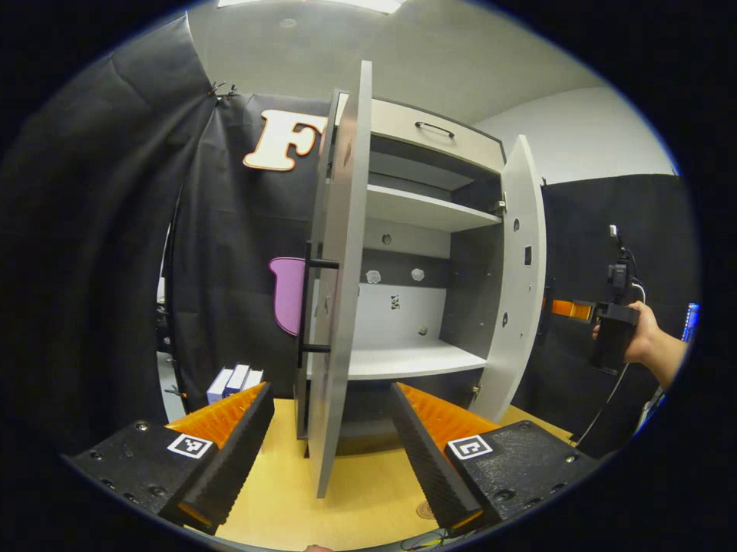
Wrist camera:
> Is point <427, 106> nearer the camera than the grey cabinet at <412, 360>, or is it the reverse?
grey cabinet at <412, 360>
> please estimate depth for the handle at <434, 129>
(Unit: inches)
20.7
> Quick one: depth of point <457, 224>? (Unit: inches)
28.5
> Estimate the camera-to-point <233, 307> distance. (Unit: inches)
28.1
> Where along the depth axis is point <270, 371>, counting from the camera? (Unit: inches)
30.5
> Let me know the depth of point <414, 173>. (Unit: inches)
28.7
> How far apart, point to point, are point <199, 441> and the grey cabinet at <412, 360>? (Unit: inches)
24.0
